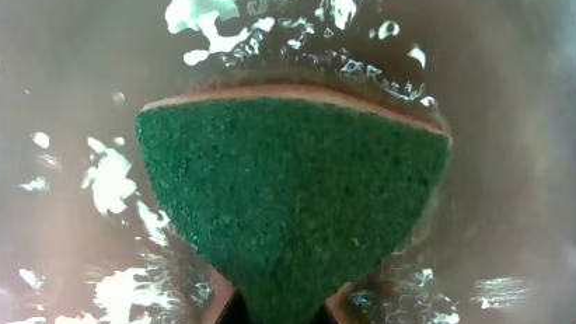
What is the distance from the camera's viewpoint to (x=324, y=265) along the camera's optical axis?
0.247ft

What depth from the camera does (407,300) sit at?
10.9cm

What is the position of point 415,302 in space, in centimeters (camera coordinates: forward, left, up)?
(10.9, -3.0, -3.3)

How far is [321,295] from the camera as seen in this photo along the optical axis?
0.076 metres

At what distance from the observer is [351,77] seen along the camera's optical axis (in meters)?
0.098

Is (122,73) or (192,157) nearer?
(192,157)

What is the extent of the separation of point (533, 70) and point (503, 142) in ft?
0.053

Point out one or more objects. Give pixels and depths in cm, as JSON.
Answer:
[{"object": "green sponge", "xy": [292, 194], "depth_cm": 7.4}]

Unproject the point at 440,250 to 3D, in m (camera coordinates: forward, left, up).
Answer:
(0.106, -0.035, -0.020)

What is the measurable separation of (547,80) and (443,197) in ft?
0.107

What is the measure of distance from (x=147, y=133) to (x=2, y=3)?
2.05 inches

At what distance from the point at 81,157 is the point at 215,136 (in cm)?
4.6

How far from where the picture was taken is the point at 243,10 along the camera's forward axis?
0.097 meters

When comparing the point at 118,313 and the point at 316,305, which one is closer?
the point at 316,305

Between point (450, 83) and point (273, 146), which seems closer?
point (273, 146)

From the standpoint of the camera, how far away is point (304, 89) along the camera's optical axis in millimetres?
97

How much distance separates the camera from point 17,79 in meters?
0.102

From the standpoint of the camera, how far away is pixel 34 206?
4.29 inches
